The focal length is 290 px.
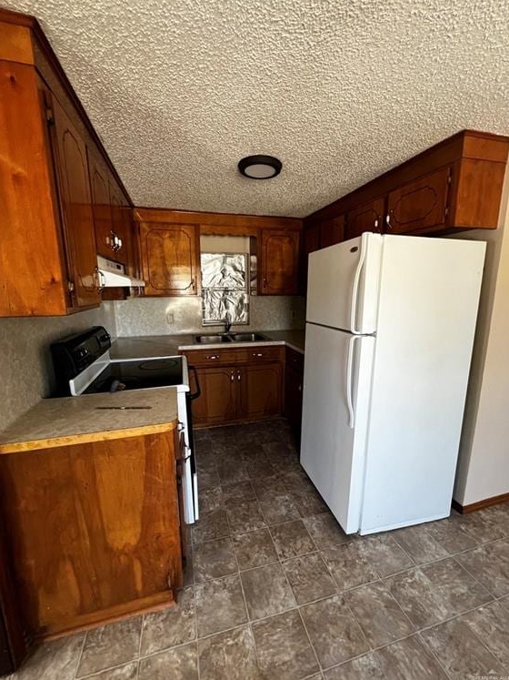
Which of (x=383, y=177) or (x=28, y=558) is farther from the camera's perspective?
(x=383, y=177)

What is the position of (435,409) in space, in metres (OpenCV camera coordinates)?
(1.08, 0.41, 1.71)

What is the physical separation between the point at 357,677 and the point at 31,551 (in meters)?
1.37

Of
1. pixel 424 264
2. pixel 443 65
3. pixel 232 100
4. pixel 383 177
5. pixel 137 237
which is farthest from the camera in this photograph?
pixel 137 237

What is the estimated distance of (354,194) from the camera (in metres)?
2.39

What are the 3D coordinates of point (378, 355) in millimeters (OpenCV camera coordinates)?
(664, 82, 1546)

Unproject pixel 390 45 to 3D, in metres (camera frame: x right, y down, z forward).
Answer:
(0.44, -0.96, 0.94)

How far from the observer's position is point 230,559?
1612mm

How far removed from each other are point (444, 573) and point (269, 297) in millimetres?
2848

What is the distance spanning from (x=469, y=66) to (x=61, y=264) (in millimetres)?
1609

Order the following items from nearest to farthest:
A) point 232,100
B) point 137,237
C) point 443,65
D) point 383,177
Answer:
point 443,65
point 232,100
point 383,177
point 137,237

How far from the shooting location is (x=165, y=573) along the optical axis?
1.34m

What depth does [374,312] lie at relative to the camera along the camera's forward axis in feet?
4.95

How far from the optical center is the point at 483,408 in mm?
1824

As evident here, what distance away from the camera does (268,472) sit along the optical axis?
7.80ft

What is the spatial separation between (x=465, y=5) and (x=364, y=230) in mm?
1520

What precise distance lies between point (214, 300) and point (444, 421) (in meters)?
2.53

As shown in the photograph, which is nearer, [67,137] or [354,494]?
[67,137]

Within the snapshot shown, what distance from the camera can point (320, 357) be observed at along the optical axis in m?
1.98

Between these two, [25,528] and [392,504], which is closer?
[25,528]

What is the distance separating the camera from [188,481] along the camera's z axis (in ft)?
5.87

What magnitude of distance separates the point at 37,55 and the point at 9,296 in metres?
0.76

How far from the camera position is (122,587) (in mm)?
1296
